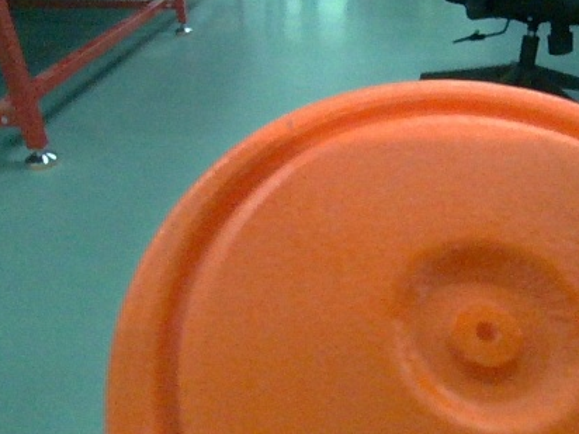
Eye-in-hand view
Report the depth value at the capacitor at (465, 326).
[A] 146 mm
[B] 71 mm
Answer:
B
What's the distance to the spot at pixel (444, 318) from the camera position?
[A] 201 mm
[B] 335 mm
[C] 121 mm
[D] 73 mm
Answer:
D
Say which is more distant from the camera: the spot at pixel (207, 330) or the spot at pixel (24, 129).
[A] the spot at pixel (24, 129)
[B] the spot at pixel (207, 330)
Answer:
A
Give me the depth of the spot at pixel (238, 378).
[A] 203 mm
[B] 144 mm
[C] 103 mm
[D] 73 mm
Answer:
D
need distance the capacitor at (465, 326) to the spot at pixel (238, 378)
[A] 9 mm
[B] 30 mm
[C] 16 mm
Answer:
B
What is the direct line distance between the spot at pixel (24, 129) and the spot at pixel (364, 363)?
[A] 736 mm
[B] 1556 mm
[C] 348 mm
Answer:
B
